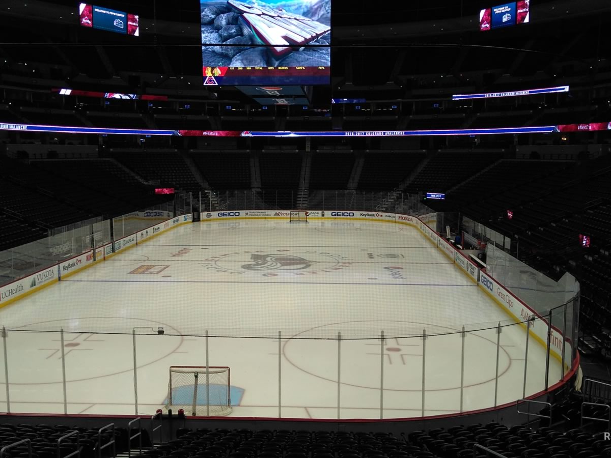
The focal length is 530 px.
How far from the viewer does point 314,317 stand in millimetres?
14174

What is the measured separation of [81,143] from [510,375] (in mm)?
41370

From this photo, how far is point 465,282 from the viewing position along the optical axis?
60.5 feet

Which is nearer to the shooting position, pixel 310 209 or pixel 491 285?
pixel 491 285

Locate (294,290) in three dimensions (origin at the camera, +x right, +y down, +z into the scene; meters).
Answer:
(-0.36, 1.99, 17.17)

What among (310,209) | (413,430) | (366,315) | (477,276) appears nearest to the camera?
(413,430)

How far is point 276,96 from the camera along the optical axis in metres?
24.5

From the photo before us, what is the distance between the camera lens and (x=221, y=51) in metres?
21.0

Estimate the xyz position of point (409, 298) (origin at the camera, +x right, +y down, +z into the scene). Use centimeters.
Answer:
(317, 212, 1629)

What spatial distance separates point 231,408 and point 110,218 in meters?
17.9

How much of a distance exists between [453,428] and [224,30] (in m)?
18.1

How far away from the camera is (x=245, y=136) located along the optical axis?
47.2 m

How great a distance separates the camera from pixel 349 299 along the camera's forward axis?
637 inches

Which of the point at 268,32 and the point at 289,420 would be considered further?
the point at 268,32

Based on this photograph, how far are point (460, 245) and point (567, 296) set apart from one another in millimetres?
13315

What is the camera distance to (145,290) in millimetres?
17236

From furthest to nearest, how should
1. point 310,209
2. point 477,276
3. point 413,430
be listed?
point 310,209, point 477,276, point 413,430

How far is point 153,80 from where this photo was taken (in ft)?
146

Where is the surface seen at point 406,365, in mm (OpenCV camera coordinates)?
(2029, 2737, 10729)

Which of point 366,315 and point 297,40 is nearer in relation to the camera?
point 366,315

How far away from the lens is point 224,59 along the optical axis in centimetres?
2121

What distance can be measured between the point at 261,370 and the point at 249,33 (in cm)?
1471

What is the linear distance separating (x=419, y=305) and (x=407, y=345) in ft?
12.3
